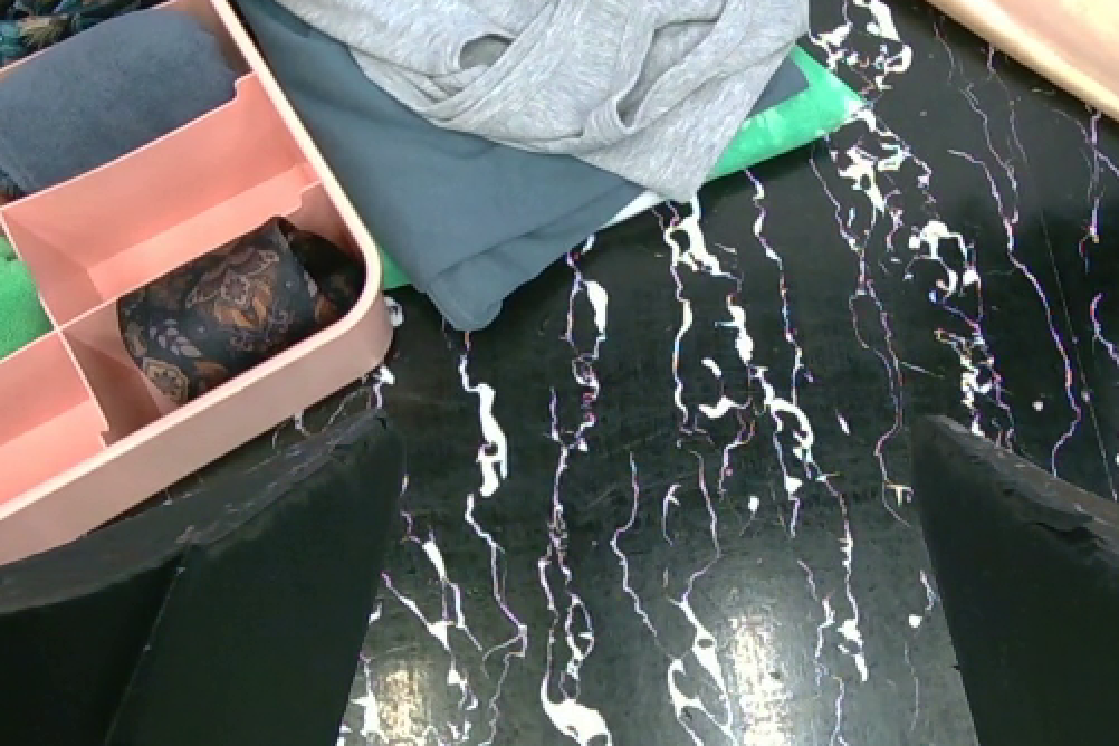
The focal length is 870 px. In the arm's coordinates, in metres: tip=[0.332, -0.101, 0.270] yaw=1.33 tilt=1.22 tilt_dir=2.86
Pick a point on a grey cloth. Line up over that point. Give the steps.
Grey cloth: pixel (101, 92)
Where the gripper would land: (604, 561)
Error right in the image ~ -0.211 m
Error up in the image ~ 0.168 m
Image right, in the arm's axes = (cos(yaw), sin(yaw)) = (cos(1.33), sin(1.33)) = (0.238, 0.971)
Image up, in the arm's axes = (-sin(yaw), cos(yaw)) = (-0.971, 0.238)
Move = error right * image right + error up * image up = -0.211 * (0.238, 0.971) + 0.168 * (-0.971, 0.238) = (-0.213, -0.165) m
Target = tip + move = (0.332, -0.101) + (-0.213, -0.165) = (0.119, -0.266) m
Distance to move = sqrt((-0.213)**2 + (-0.165)**2) = 0.269 m
Lined up already (within 0.02 m)? 0.269 >= 0.02, so no
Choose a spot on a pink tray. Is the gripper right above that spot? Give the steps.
Pink tray: pixel (68, 438)
Where the gripper would land: (604, 561)
Error right in the image ~ -0.237 m
Error up in the image ~ 0.045 m
Image right, in the arm's axes = (cos(yaw), sin(yaw)) = (cos(1.33), sin(1.33)) = (0.238, 0.971)
Image up, in the arm's axes = (-sin(yaw), cos(yaw)) = (-0.971, 0.238)
Move = error right * image right + error up * image up = -0.237 * (0.238, 0.971) + 0.045 * (-0.971, 0.238) = (-0.100, -0.219) m
Target = tip + move = (0.332, -0.101) + (-0.100, -0.219) = (0.232, -0.320) m
Distance to move = sqrt((-0.100)**2 + (-0.219)**2) = 0.241 m
Lined up (within 0.02 m)? 0.241 >= 0.02, so no
